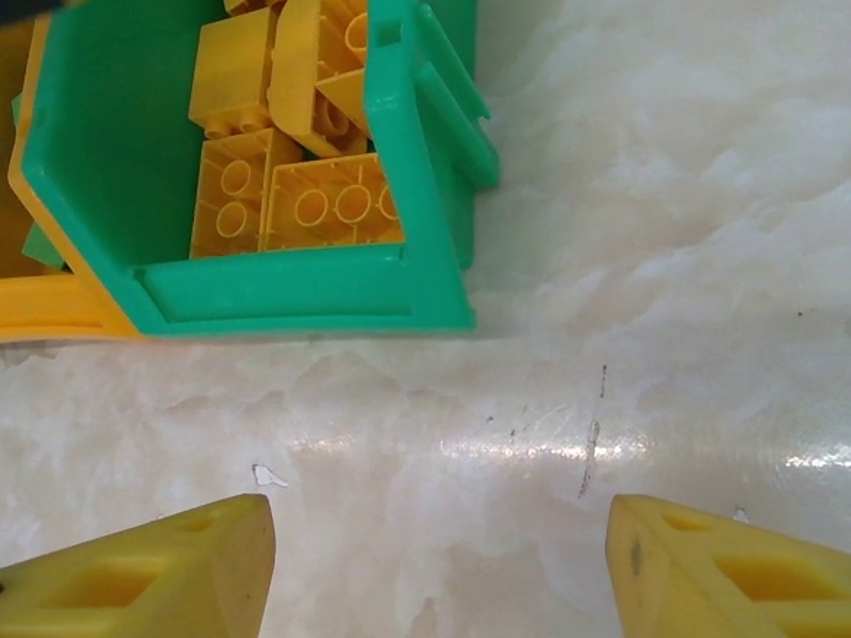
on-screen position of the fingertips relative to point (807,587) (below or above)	above
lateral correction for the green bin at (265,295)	left by 2.0 in
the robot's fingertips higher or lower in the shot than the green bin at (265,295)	lower
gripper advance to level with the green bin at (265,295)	3.5 in
